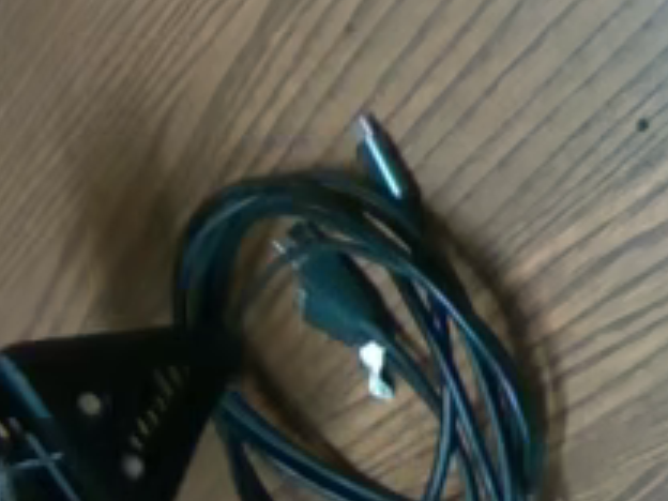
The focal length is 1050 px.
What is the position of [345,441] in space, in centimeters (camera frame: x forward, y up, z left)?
(37.9, -6.6, -0.6)

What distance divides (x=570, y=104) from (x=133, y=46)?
0.175 m

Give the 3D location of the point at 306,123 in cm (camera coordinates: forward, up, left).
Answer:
(35.2, 4.2, 0.7)

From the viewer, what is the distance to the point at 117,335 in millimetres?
332

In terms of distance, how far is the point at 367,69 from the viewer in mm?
329

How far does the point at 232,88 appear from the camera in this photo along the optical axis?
0.369 meters

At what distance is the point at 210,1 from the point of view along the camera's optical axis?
1.197 ft

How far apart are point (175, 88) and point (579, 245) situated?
0.533ft

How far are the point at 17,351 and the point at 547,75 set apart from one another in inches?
6.32

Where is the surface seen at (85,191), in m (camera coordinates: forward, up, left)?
(0.433, 0.024, 0.091)

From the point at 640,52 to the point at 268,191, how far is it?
0.448 ft

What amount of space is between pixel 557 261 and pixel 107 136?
7.50 inches

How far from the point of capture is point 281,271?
0.376m

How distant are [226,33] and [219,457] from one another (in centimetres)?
16.2

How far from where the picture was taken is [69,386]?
1.012 ft

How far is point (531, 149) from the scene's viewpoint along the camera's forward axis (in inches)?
11.77

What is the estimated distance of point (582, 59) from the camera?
28.1 cm

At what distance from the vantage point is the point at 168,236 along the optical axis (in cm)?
40.8
